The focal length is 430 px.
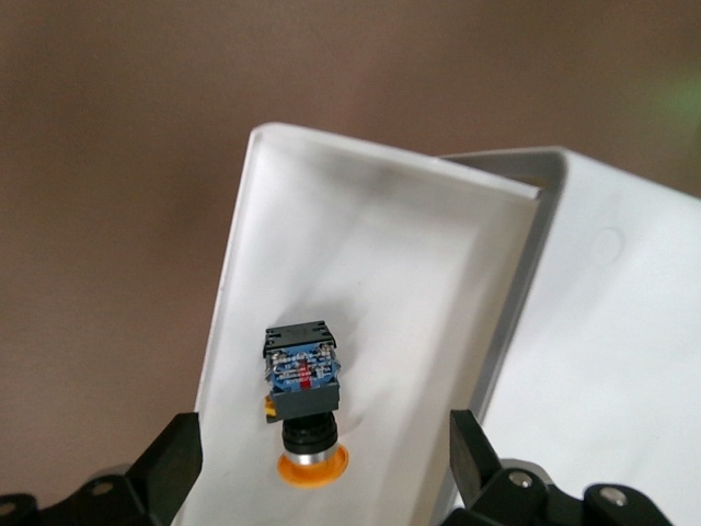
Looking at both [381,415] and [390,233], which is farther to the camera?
[381,415]

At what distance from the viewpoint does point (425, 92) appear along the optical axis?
0.430 m

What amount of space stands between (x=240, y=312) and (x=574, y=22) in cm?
46.7

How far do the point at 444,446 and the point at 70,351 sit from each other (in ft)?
1.245

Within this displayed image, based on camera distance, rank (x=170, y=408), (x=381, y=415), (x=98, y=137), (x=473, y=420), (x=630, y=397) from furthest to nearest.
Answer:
(x=170, y=408) > (x=98, y=137) > (x=381, y=415) > (x=630, y=397) > (x=473, y=420)

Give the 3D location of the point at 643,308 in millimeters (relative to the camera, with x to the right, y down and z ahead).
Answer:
(127, 19, 183)

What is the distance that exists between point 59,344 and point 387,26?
1.469ft

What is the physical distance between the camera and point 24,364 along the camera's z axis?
1.356 feet

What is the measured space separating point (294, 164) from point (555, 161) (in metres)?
0.115

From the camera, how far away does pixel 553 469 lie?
0.195 m

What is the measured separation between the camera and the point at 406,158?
16.7 centimetres

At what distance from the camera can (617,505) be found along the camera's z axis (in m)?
0.092

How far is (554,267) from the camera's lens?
17.0 cm

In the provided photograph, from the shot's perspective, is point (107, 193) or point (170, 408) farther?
point (170, 408)

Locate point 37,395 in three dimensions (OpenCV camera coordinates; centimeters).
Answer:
(-31.7, 13.1, 42.3)

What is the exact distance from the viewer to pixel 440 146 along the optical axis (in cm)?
44.7

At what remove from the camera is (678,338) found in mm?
192

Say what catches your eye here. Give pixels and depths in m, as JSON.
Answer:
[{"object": "open drawer", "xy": [372, 263], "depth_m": 0.223}, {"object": "small yellow-capped push-button", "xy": [301, 403], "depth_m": 0.202}]
